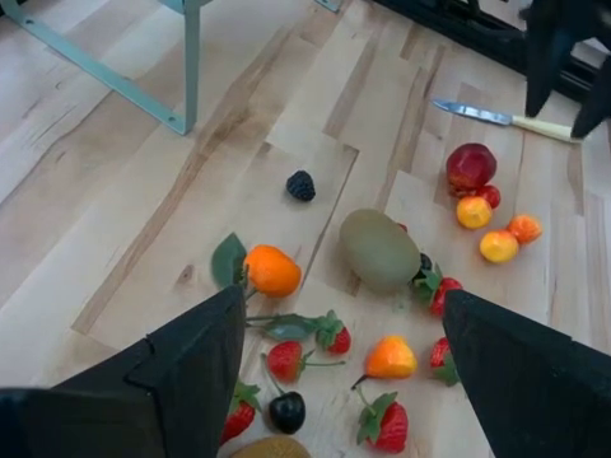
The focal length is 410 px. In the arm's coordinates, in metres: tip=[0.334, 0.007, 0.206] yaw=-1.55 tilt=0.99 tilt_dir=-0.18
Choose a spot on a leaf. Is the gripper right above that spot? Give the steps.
Leaf: at (231, 252)
Spot straight below the gripper: (242, 425)
Gap right in the image ≈ -0.019 m
Gap up in the image ≈ 0.124 m
Image right, in the arm's axes = (cos(yaw), sin(yaw)) = (cos(-1.55), sin(-1.55)) = (0.021, -1.000)
Image up, in the arm's axes = (-sin(yaw), cos(yaw)) = (1.000, 0.021)
Move = gap right × image right + gap up × image up = -0.019 × (0.021, -1.000) + 0.124 × (1.000, 0.021) = (0.124, 0.022) m
Target = tip + move = (0.334, 0.007) + (0.124, 0.022) = (0.458, 0.029) m
Distance to move = √(0.124² + 0.022²) = 0.126 m
Lined up (within 0.02 m)? 0.126 ≥ 0.02, so no
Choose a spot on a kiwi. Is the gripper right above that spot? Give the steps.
Kiwi: at (379, 249)
Spot straight below the gripper: (242, 425)
Gap right in the image ≈ 0.090 m
Gap up in the image ≈ 0.125 m
Image right, in the arm's axes = (cos(yaw), sin(yaw)) = (cos(-1.55), sin(-1.55)) = (0.021, -1.000)
Image up, in the arm's axes = (-sin(yaw), cos(yaw)) = (1.000, 0.021)
Move = gap right × image right + gap up × image up = 0.090 × (0.021, -1.000) + 0.125 × (1.000, 0.021) = (0.127, -0.087) m
Target = tip + move = (0.334, 0.007) + (0.127, -0.087) = (0.461, -0.080) m
Distance to move = √(0.127² + (-0.087)²) = 0.154 m
Lined up (within 0.02 m)? 0.154 ≥ 0.02, so no
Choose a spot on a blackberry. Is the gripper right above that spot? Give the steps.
Blackberry: at (298, 183)
Spot straight below the gripper: (242, 425)
Gap right in the image ≈ 0.029 m
Gap up in the image ≈ 0.192 m
Image right, in the arm's axes = (cos(yaw), sin(yaw)) = (cos(-1.55), sin(-1.55)) = (0.021, -1.000)
Image up, in the arm's axes = (-sin(yaw), cos(yaw)) = (1.000, 0.021)
Move = gap right × image right + gap up × image up = 0.029 × (0.021, -1.000) + 0.192 × (1.000, 0.021) = (0.193, -0.025) m
Target = tip + move = (0.334, 0.007) + (0.193, -0.025) = (0.527, -0.018) m
Distance to move = √(0.193² + (-0.025)²) = 0.195 m
Lined up (within 0.02 m)? 0.195 ≥ 0.02, so no
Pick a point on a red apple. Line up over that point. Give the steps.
Red apple: at (471, 160)
Spot straight below the gripper: (242, 425)
Gap right in the image ≈ 0.196 m
Gap up in the image ≈ 0.242 m
Image right, in the arm's axes = (cos(yaw), sin(yaw)) = (cos(-1.55), sin(-1.55)) = (0.021, -1.000)
Image up, in the arm's axes = (-sin(yaw), cos(yaw)) = (1.000, 0.021)
Move = gap right × image right + gap up × image up = 0.196 × (0.021, -1.000) + 0.242 × (1.000, 0.021) = (0.246, -0.191) m
Target = tip + move = (0.334, 0.007) + (0.246, -0.191) = (0.580, -0.184) m
Distance to move = √(0.246² + (-0.191)²) = 0.311 m
Lined up already (within 0.02 m)? 0.311 ≥ 0.02, so no
